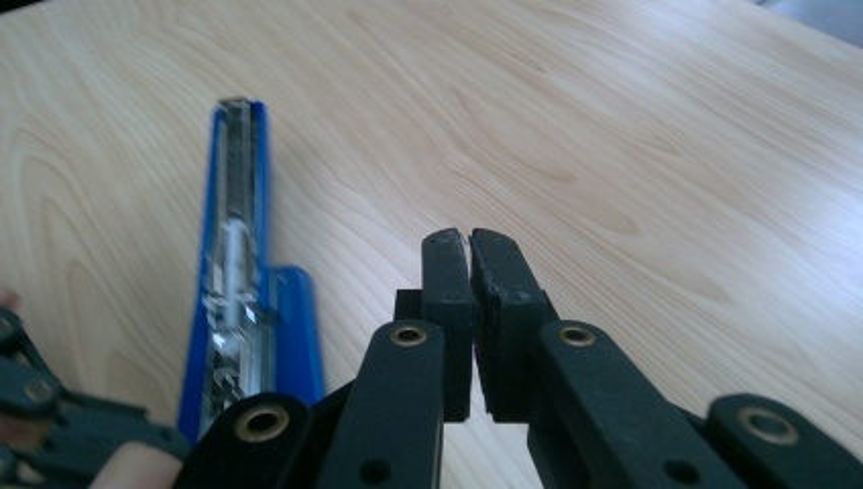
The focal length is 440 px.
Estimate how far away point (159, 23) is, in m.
0.322
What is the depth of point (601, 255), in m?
0.210
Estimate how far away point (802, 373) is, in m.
0.178
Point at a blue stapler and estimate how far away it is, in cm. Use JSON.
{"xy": [253, 343], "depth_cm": 15.6}
